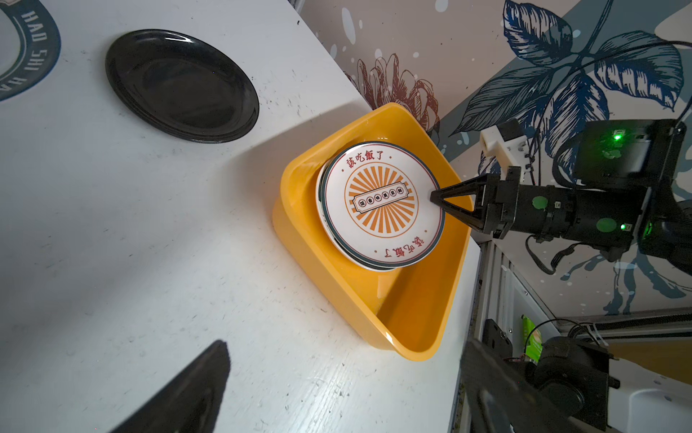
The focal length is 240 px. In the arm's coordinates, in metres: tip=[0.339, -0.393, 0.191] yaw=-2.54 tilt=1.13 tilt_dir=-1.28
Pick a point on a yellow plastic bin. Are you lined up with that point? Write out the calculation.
Yellow plastic bin: pixel (395, 305)
Going straight down, the gripper lands at: (235, 367)
Error right in the picture: about 0.199 m
Error up in the picture: about 0.073 m
Picture right, in the arm's axes = (cos(yaw), sin(yaw)) = (cos(-2.54), sin(-2.54)) = (-0.824, -0.566)
Picture up, in the arm's axes = (-sin(yaw), cos(yaw)) = (0.566, -0.824)
Move = error right * picture right + error up * picture up = 0.199 * (-0.824, -0.566) + 0.073 * (0.566, -0.824) = (-0.123, -0.173) m
New position = tip + move = (0.339, -0.393) + (-0.123, -0.173) = (0.216, -0.566) m
Distance to move = sqrt((-0.123)^2 + (-0.173)^2) = 0.212 m
Lined up (within 0.02 m)? 0.212 >= 0.02, so no
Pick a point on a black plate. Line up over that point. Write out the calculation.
Black plate: pixel (174, 78)
Going straight down, the gripper lands at: (235, 367)
Error right in the picture: about -0.136 m
Error up in the picture: about 0.274 m
Picture right, in the arm's axes = (cos(yaw), sin(yaw)) = (cos(-2.54), sin(-2.54)) = (-0.824, -0.566)
Picture up, in the arm's axes = (-sin(yaw), cos(yaw)) = (0.566, -0.824)
Move = error right * picture right + error up * picture up = -0.136 * (-0.824, -0.566) + 0.274 * (0.566, -0.824) = (0.267, -0.149) m
New position = tip + move = (0.339, -0.393) + (0.267, -0.149) = (0.606, -0.542) m
Distance to move = sqrt(0.267^2 + (-0.149)^2) = 0.306 m
Lined up to begin with (within 0.02 m)? 0.306 >= 0.02, so no
